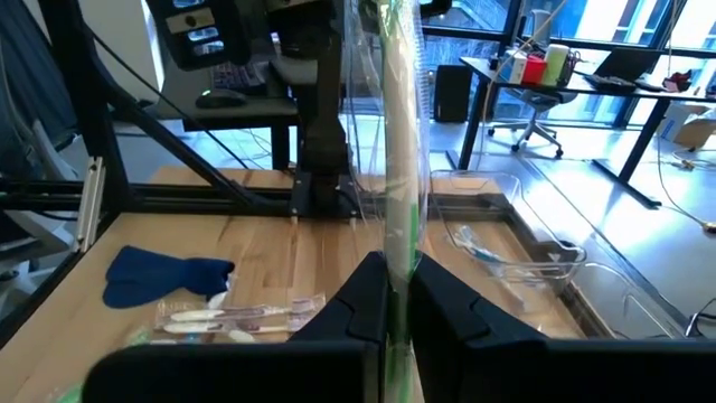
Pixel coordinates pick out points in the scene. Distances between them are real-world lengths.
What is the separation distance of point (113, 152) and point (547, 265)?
28.52 inches

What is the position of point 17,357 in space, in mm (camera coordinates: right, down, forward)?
(-382, 172, 395)

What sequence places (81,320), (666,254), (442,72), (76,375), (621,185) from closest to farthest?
1. (76,375)
2. (81,320)
3. (666,254)
4. (621,185)
5. (442,72)

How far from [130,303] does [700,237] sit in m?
3.174

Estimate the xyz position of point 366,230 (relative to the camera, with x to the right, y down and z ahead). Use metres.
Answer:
(0.002, 0.053, 0.665)

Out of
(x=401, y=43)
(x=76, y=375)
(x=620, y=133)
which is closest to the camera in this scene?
(x=401, y=43)

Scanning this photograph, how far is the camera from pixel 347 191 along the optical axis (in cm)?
69.4

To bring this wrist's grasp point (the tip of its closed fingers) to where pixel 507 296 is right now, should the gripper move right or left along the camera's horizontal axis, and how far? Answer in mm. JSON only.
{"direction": "right", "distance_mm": 203}

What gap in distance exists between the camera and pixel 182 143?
60.8 centimetres

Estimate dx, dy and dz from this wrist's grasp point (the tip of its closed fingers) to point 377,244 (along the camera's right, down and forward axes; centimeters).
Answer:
(1.1, 5.7, 52.2)

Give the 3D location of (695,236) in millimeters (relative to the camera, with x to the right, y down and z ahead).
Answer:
(2184, 237, 2377)

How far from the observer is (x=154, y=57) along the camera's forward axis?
10.059 feet

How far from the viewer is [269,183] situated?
2.524 feet

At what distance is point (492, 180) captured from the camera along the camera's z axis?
827 millimetres

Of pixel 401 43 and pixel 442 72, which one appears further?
pixel 442 72

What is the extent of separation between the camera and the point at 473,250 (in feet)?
2.020

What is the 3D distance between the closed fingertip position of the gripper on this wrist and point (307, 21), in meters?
0.196

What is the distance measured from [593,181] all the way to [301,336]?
11.504ft

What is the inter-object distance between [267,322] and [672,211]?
3.273 m

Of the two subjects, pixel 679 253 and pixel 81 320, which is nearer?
pixel 81 320

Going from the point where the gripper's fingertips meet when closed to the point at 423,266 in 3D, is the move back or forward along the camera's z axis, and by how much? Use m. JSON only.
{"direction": "back", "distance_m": 0.019}

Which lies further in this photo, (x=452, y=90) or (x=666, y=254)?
(x=452, y=90)

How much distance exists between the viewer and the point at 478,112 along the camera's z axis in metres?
2.619

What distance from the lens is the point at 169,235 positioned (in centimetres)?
60.1

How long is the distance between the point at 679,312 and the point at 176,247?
7.391ft

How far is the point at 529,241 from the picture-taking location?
0.644m

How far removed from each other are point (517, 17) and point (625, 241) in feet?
7.262
